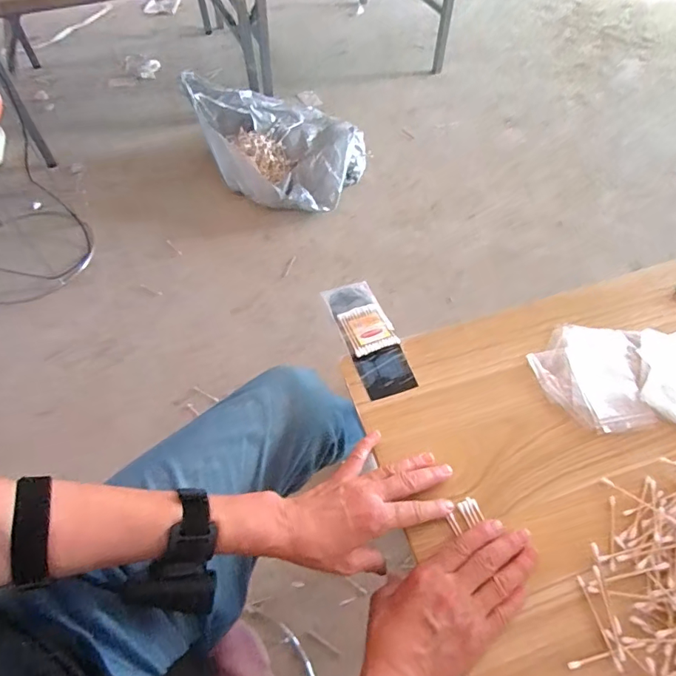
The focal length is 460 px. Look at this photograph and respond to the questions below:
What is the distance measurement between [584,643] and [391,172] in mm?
1398

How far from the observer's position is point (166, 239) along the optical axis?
4.460 ft

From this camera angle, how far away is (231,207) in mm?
1435

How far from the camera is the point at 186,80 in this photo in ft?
4.343

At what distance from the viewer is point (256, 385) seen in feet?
1.809

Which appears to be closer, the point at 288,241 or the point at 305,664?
the point at 305,664

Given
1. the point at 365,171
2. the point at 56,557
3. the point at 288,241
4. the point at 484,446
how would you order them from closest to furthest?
the point at 56,557 → the point at 484,446 → the point at 288,241 → the point at 365,171

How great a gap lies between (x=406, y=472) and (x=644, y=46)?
2.381 metres

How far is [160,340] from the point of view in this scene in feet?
3.933

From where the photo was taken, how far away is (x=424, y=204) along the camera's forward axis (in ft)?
4.801

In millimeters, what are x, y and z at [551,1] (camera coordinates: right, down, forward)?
(1006, -1585, 2157)

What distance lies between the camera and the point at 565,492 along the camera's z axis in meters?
0.467

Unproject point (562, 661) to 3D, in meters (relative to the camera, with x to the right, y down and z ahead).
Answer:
(0.190, 0.274, 0.388)

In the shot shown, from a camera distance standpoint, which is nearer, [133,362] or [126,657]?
[126,657]

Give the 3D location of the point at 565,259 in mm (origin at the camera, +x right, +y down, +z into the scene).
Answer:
(653, -226, 1313)

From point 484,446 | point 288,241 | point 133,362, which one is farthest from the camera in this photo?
point 288,241

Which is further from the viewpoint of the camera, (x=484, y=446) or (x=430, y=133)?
(x=430, y=133)

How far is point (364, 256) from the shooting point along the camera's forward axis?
1.323m

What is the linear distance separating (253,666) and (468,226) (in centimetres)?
126.3

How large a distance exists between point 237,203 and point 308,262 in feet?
1.120

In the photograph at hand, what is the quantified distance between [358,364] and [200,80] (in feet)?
3.994

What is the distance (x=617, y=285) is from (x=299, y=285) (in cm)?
79.8

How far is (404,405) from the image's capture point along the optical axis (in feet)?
1.709
